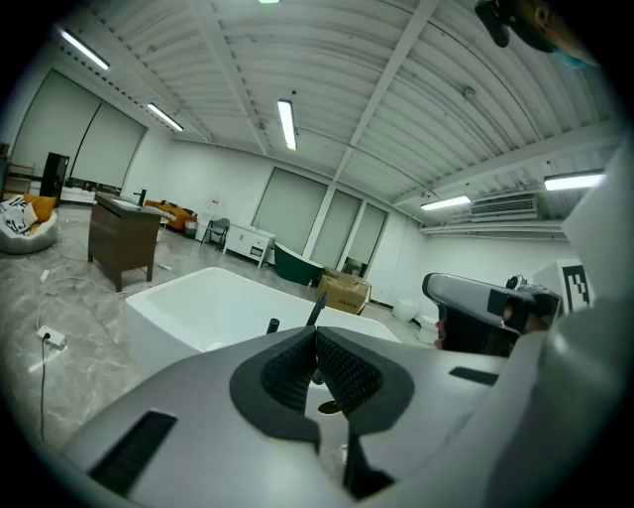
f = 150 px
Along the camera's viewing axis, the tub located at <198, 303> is 0.77 meters out.
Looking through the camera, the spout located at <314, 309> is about 0.44 meters away.
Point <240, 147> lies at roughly 3.25 meters from the camera.
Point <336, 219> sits 3.94 meters from the camera.
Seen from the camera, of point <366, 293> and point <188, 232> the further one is point <188, 232>.
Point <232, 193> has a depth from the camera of 3.58 meters.
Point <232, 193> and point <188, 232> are 1.52 meters apart.
